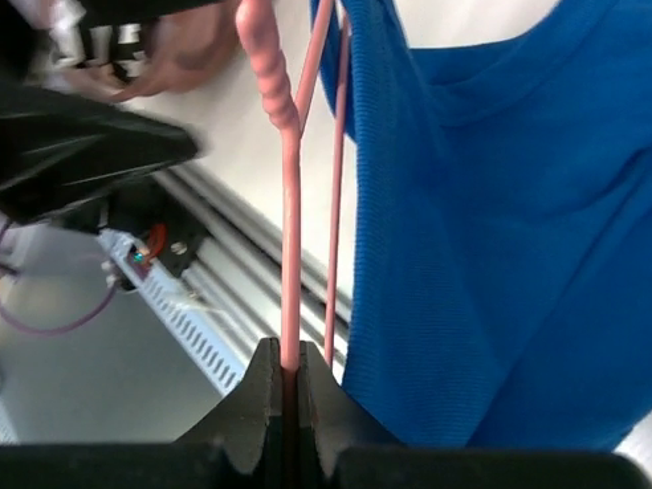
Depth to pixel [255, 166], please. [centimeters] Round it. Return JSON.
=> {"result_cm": 53}
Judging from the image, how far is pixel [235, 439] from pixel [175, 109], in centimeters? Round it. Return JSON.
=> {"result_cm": 61}
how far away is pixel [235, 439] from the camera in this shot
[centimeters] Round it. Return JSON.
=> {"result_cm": 7}
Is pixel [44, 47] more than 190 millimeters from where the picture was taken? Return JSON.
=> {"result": true}
